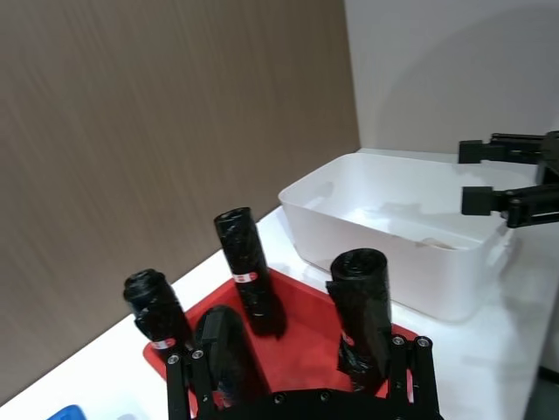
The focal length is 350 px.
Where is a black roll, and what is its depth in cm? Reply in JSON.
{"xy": [236, 227], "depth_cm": 38.3}
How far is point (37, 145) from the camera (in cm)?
41.4
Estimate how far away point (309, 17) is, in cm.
72.0
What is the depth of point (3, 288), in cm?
41.1
